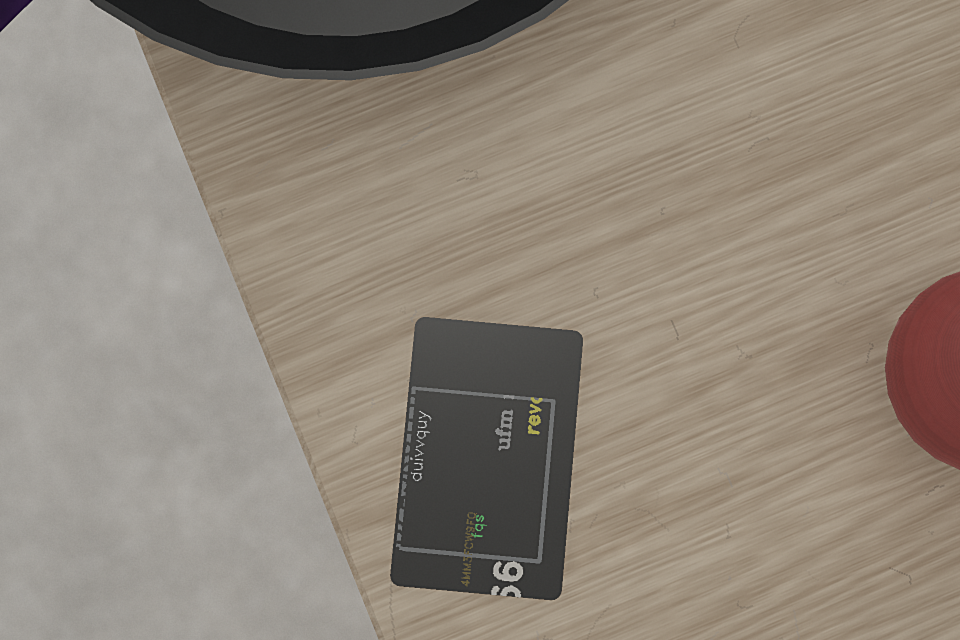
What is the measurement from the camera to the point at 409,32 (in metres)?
0.713

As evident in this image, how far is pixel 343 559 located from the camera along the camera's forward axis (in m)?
1.565

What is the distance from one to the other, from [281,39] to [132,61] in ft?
3.108

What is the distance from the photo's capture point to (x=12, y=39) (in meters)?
1.633

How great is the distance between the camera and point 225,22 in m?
0.710

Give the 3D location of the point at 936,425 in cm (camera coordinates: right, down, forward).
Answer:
(13.6, 3.1, 65.6)

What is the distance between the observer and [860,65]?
2.367 feet

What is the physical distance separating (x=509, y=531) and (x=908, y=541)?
0.412ft

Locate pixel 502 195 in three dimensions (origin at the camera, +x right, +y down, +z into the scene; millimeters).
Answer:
(7, -40, 714)

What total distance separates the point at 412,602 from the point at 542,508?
5.0 centimetres

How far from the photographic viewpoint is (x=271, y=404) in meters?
1.584

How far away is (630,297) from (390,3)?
124mm

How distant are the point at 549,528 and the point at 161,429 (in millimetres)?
922

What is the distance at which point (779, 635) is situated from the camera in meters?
0.689

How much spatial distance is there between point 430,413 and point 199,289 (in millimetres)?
920

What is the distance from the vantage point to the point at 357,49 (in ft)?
2.298

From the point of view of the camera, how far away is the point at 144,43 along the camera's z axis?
723 mm

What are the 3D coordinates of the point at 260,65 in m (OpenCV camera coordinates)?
(-0.067, -0.078, 0.675)
